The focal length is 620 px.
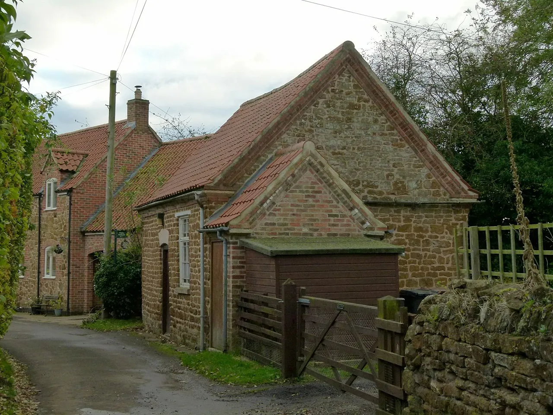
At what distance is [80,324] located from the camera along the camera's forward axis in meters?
23.0

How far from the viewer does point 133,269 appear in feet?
73.6

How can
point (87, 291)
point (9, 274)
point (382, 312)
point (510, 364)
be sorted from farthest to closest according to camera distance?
point (87, 291), point (9, 274), point (382, 312), point (510, 364)

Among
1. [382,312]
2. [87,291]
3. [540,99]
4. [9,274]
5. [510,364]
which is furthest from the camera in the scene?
[87,291]

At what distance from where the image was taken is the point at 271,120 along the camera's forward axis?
1537cm

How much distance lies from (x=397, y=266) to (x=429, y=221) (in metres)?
4.54

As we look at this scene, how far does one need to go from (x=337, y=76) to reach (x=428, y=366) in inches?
419

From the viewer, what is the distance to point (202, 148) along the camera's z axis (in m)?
19.5

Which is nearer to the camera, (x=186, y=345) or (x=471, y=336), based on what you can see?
(x=471, y=336)

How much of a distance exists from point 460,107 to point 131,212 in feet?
48.6

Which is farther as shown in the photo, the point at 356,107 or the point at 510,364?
the point at 356,107

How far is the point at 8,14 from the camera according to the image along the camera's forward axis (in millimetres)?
4293

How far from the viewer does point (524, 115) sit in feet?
80.6

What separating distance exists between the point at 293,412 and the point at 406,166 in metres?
9.73

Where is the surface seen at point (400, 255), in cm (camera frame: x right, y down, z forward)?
(296, 115, 1482)

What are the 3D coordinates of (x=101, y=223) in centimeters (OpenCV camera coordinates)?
(-743, 69, 2641)

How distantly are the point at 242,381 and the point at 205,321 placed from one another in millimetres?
4101

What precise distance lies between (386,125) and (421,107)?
1161cm

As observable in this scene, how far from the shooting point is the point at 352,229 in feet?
44.7

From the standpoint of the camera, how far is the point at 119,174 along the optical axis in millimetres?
28172

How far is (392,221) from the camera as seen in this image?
1647 centimetres

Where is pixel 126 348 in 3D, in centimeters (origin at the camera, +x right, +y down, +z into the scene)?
(-382, 358, 1582)
